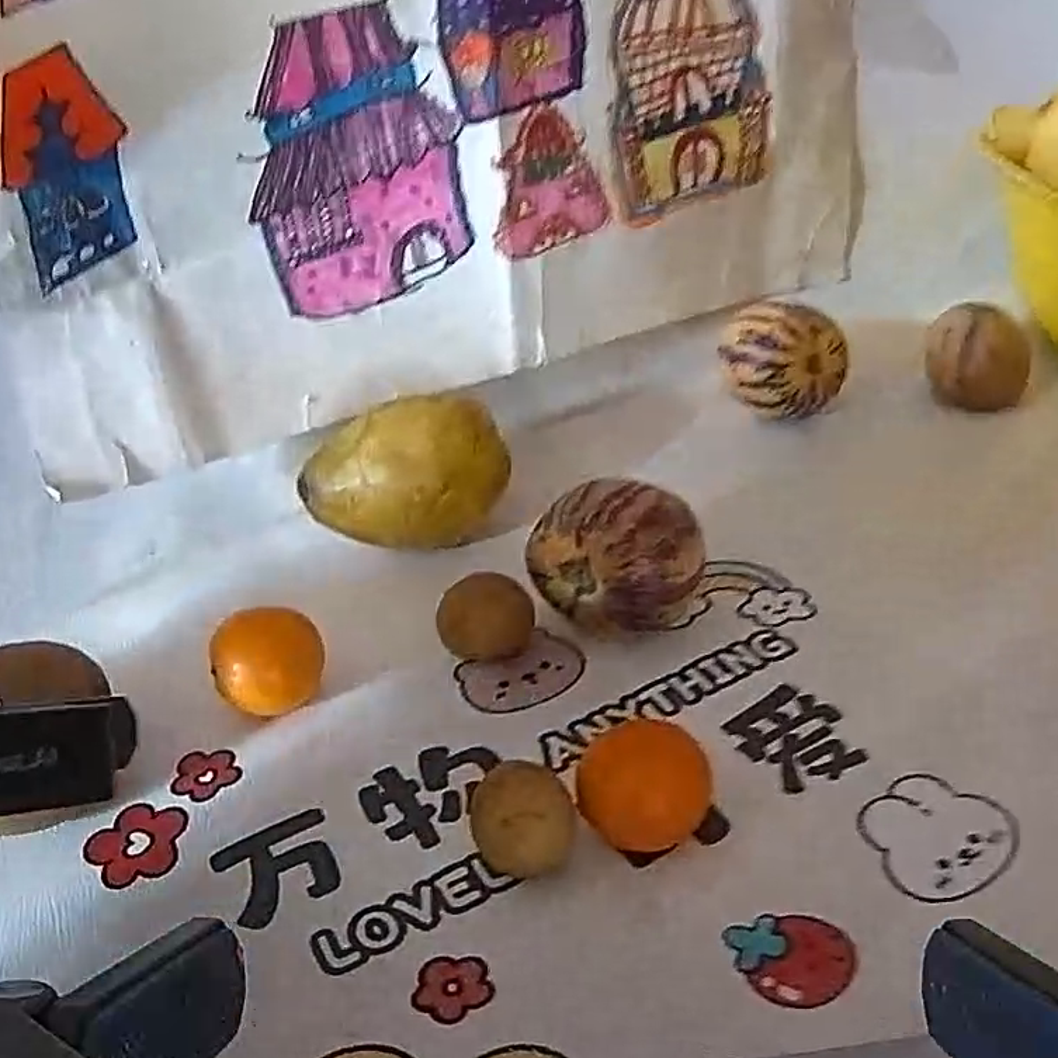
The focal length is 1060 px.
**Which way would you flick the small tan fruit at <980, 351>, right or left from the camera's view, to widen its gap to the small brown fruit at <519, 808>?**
Right.

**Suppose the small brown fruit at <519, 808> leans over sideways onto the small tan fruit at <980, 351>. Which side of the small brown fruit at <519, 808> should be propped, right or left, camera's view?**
Right.

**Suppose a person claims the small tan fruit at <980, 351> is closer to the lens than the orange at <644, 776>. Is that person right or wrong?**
Wrong.

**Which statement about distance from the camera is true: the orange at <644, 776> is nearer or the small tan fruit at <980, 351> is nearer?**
The orange is nearer.

